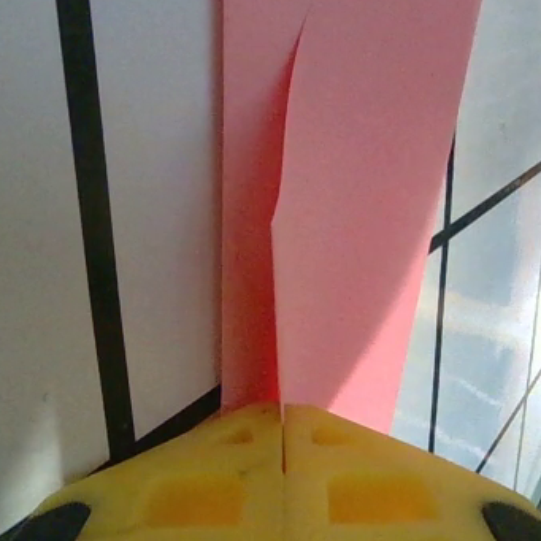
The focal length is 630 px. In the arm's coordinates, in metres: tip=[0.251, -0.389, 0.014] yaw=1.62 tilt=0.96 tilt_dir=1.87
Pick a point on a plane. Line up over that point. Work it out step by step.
Plane: pixel (378, 140)
Spot straight below the gripper: (244, 423)
Error right in the picture ≈ 0.030 m
Error up in the picture ≈ 0.041 m
Picture right, in the arm's axes = (cos(yaw), sin(yaw)) = (cos(1.62), sin(1.62)) = (-0.049, 0.999)
Picture up, in the arm's axes = (-sin(yaw), cos(yaw)) = (-0.999, -0.049)
Move = error right · picture right + error up · picture up = 0.030 · (-0.049, 0.999) + 0.041 · (-0.999, -0.049) = (-0.042, 0.028) m
Goal = tip + move = (0.251, -0.389) + (-0.042, 0.028) = (0.209, -0.361) m
Length of the move = √((-0.042)² + 0.028²) = 0.050 m
Lined up before moving (within 0.02 m)? 0.050 ≥ 0.02, so no
